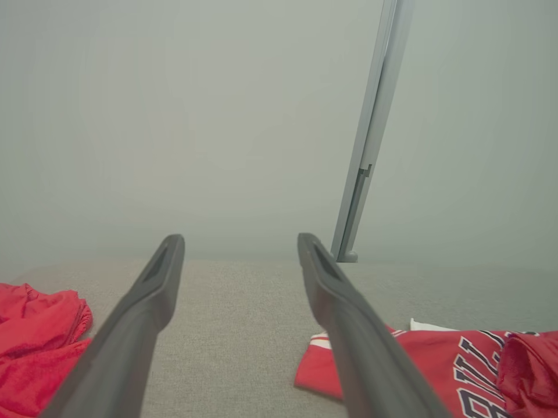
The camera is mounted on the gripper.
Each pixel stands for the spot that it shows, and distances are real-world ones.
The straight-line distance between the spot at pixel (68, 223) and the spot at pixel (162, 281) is 0.75 m.
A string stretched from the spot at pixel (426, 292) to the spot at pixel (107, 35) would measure 0.76 m.
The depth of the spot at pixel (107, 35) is 0.54 m.
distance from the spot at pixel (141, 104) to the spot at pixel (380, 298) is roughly 0.60 m
